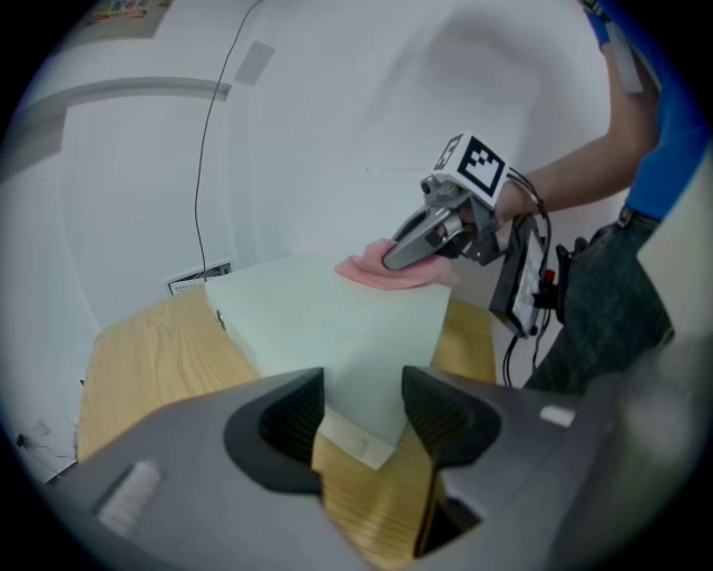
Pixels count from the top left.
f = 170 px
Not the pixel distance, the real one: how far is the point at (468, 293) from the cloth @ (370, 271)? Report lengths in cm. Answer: ~22.9 centimetres
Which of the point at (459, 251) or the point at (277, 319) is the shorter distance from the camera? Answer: the point at (277, 319)
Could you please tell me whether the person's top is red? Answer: No, it's blue.
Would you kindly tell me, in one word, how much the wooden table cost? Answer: Unknown
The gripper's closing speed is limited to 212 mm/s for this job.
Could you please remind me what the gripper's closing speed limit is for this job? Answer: 212 mm/s
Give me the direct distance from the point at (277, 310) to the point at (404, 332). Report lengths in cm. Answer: ~12.3 centimetres
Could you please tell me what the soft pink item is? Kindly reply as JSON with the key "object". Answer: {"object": "cloth"}
